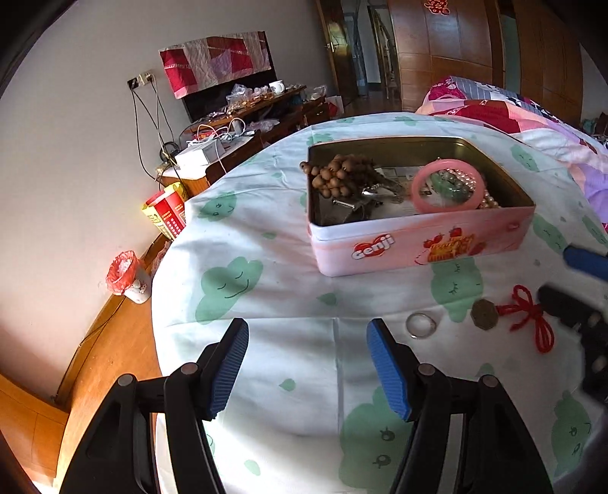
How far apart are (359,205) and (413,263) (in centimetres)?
6.2

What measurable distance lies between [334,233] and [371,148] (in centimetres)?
16.3

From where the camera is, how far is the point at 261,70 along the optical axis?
1.317m

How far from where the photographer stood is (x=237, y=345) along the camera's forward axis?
0.099 m

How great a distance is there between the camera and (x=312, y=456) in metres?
0.085

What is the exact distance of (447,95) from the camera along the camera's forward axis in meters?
0.793

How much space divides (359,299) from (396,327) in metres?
0.033

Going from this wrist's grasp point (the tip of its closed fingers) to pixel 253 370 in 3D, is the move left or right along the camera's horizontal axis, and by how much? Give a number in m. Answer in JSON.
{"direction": "left", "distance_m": 0.031}

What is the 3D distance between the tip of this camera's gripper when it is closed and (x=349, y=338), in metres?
0.029

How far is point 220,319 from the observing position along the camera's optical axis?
5.99 inches

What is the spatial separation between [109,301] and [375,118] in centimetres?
155.6

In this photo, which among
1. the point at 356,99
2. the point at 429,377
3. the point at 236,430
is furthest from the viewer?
the point at 356,99

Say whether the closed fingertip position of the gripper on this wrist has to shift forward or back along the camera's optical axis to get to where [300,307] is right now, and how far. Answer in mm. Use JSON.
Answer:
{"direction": "forward", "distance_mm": 24}

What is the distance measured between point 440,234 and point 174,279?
0.229 metres

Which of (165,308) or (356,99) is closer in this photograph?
(165,308)

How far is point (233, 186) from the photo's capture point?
0.283 meters

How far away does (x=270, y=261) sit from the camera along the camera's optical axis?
187mm

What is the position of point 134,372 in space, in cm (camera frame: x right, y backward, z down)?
(-81.2, -79.0, 52.4)

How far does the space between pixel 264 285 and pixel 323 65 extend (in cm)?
317.5

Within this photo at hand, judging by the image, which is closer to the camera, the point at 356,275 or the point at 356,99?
the point at 356,275

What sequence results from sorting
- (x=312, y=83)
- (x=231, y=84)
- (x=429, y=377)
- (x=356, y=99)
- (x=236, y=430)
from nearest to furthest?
1. (x=429, y=377)
2. (x=236, y=430)
3. (x=231, y=84)
4. (x=312, y=83)
5. (x=356, y=99)

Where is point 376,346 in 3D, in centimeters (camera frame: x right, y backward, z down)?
(3.2, -10.0, 3.9)

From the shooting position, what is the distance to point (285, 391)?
115mm

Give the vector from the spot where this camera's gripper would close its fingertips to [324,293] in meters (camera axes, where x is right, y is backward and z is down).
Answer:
(0.013, -0.033, -0.013)

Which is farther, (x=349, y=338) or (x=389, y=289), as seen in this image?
(x=389, y=289)

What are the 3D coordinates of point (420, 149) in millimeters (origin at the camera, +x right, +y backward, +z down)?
(140, -238, -138)

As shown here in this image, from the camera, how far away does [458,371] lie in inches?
4.13
